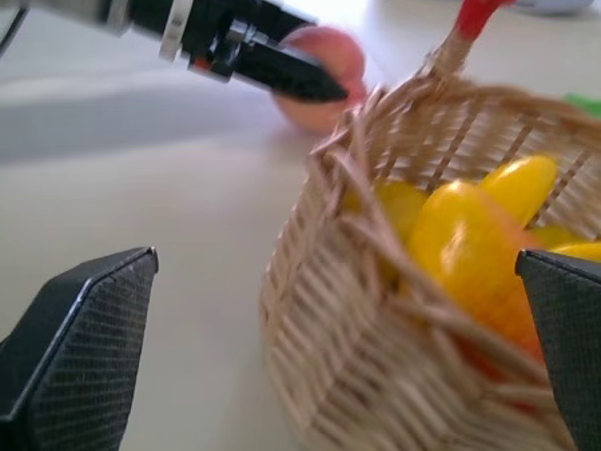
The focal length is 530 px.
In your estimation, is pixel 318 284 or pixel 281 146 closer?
pixel 318 284

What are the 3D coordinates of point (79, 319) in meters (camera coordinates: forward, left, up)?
(0.067, 0.028, -0.012)

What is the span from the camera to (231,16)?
1.040 feet

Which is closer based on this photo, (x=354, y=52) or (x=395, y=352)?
(x=395, y=352)

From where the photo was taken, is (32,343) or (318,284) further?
(318,284)

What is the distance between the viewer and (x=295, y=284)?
7.47 inches

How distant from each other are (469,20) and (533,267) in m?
0.163

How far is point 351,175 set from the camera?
176 millimetres

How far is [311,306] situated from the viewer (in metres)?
0.185

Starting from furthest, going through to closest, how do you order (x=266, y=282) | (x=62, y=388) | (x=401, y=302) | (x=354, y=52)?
(x=354, y=52) > (x=266, y=282) > (x=401, y=302) > (x=62, y=388)

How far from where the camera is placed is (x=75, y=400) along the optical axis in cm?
6.5

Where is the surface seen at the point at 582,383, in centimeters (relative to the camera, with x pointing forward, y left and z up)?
(8.0, -4.3, -2.4)

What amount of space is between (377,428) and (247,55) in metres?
0.226

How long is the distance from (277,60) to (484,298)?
0.212m

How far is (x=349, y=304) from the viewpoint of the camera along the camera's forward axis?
6.76 inches

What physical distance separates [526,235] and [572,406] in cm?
9.7

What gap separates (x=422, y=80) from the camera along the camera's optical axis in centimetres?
24.6

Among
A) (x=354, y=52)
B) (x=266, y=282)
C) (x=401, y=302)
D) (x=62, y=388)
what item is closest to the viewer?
(x=62, y=388)

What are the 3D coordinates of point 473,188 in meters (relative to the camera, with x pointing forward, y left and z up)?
(0.179, -0.058, 0.012)

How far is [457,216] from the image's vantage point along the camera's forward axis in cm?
17.0

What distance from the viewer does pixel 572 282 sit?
83 millimetres

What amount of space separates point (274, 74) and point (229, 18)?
4.2cm

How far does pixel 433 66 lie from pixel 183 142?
17.2 centimetres
